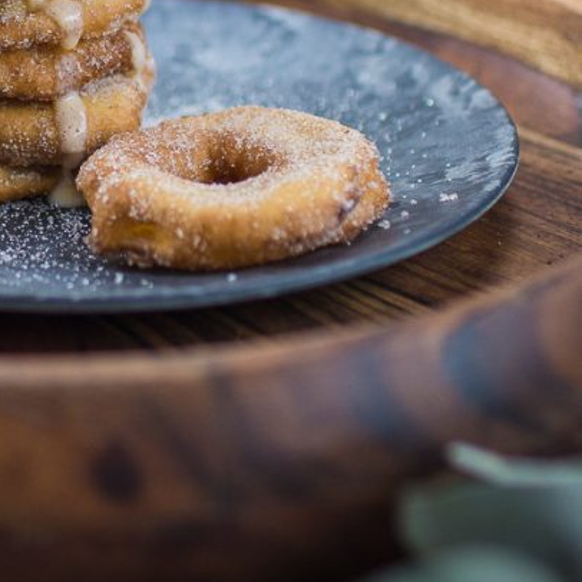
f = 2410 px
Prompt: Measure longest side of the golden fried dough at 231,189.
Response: 6.6 centimeters

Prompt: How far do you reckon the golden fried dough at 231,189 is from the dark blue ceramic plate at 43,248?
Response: 4.7 centimeters

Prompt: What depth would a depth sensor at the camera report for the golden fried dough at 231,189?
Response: 54.6 centimeters

